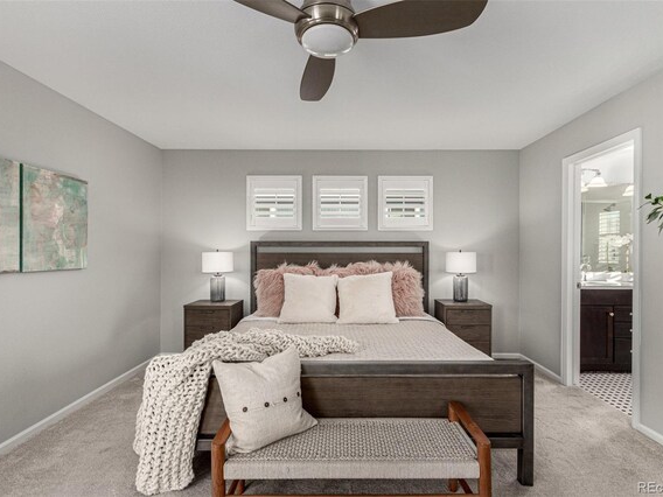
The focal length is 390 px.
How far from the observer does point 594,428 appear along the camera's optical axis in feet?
9.09

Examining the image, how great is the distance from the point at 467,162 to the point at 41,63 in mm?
4074

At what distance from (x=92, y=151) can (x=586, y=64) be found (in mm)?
3903

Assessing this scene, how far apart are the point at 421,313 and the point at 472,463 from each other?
2.37 m

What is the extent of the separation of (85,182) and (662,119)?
4.38m

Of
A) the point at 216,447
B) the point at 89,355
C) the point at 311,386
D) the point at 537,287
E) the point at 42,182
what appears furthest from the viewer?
the point at 537,287

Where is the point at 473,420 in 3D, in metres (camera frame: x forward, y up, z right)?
(2.05, -0.92, 0.76)

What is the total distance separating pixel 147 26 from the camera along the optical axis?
2099 millimetres

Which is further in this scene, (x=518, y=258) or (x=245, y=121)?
(x=518, y=258)

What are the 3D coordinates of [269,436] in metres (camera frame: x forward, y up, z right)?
(1.81, -0.88, -0.29)

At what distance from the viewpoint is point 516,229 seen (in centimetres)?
460

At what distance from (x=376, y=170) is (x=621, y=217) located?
3042 mm

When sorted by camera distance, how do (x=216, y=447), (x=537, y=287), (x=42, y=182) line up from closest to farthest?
(x=216, y=447) < (x=42, y=182) < (x=537, y=287)

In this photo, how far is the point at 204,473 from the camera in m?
2.24

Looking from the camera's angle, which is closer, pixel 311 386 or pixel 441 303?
pixel 311 386

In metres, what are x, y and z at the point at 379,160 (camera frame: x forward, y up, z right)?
(4.62, 1.06, 0.58)

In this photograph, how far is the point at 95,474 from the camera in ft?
7.51

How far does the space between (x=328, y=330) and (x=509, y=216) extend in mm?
2762

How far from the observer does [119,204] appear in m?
3.85

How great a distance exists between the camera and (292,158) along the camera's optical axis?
4.64 meters

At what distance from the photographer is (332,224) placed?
15.1ft

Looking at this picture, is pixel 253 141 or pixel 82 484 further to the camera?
pixel 253 141

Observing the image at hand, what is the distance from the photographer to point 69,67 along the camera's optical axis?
8.51 feet
